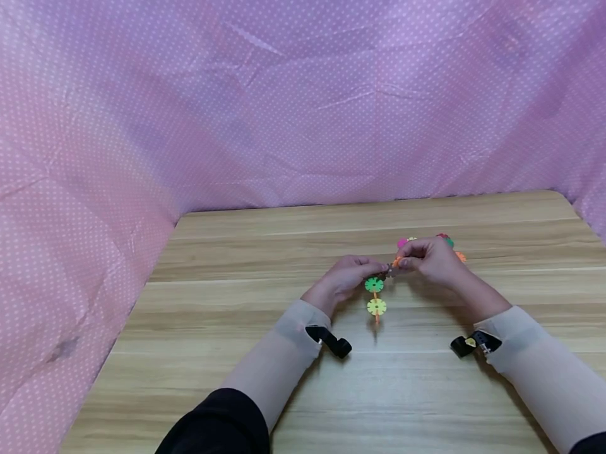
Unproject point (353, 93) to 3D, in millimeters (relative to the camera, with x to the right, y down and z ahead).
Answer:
(98, -285, 559)

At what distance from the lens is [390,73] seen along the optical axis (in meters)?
0.507

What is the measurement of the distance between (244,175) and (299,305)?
0.417 m

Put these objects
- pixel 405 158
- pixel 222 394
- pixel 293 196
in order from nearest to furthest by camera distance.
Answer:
1. pixel 222 394
2. pixel 405 158
3. pixel 293 196

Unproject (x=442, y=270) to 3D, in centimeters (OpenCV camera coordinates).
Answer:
(22.7, 7.9, 46.4)

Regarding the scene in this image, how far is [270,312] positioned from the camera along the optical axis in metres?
0.593

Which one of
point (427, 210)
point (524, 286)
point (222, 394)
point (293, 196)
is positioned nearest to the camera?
point (222, 394)

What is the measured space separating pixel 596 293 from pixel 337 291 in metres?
0.469

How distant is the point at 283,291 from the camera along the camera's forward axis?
2.024 ft

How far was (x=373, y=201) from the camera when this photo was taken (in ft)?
2.522

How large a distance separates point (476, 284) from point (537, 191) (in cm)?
45.4

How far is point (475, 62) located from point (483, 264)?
0.417 meters

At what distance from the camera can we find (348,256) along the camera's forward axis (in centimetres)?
57.2

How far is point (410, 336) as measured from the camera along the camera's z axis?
0.516 m

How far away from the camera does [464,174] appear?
0.667 metres

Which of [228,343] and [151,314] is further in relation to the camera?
[151,314]

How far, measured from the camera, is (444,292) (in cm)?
55.7

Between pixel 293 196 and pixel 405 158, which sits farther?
pixel 293 196

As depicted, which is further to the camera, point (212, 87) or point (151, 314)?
point (151, 314)

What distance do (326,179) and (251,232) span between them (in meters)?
0.241

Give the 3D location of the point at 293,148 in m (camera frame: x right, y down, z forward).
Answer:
(-0.022, -0.201, 0.681)

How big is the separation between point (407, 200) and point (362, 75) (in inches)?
14.50

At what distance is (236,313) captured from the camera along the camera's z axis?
608 millimetres
